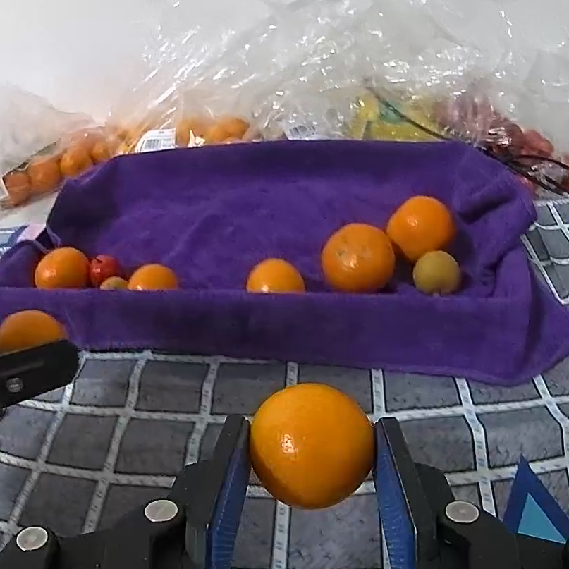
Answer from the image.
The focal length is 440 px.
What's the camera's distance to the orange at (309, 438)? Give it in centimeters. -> 10.4 centimeters
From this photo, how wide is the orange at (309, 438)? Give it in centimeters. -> 3.2 centimeters
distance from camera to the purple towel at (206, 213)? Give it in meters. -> 0.334 meters
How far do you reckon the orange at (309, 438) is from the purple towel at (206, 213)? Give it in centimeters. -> 26.9 centimeters
